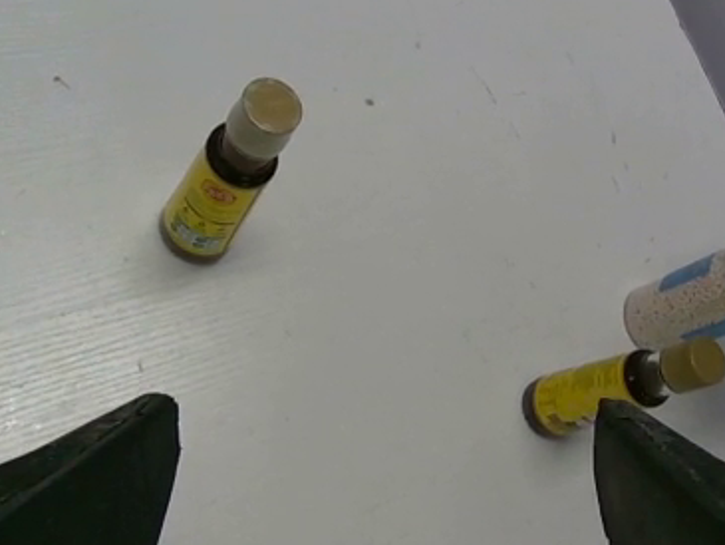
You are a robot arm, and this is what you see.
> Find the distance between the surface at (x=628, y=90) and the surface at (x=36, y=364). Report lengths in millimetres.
543 mm
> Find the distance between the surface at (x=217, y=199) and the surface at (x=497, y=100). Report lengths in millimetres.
304 mm
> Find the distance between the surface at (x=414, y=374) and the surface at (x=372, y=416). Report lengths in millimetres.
43 mm
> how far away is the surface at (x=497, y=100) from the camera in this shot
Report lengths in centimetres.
62.8 cm
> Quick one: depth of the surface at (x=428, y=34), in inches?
24.3 in
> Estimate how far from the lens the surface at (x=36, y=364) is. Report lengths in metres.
0.423 m
